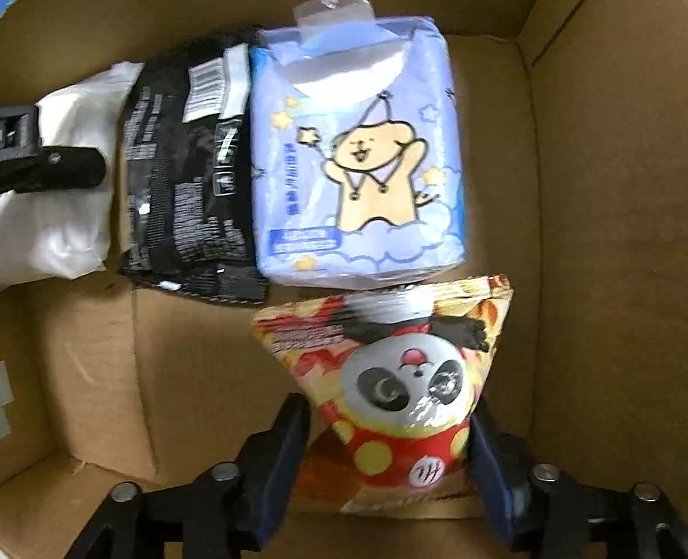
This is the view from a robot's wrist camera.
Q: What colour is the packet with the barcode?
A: black
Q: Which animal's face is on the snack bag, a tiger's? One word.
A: Panda
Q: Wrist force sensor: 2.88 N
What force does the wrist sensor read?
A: 2.88 N
Q: How far does the camera sit from the spot at pixel (662, 444)?
A: 5.2 centimetres
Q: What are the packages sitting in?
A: a cardboard box
Q: Need to know the nearer one: the spot at pixel (240, 219) or the blue tissue pack at (364, 160).
A: The blue tissue pack at (364, 160)
